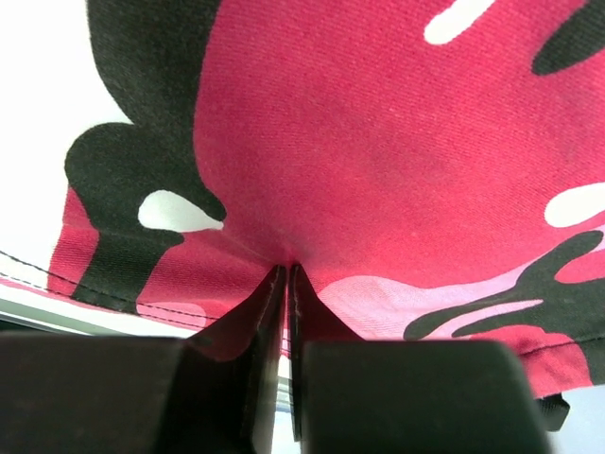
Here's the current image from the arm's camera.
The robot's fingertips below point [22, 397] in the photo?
no
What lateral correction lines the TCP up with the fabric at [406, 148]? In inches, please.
right by 1.4 in
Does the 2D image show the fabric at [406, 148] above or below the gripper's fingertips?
above
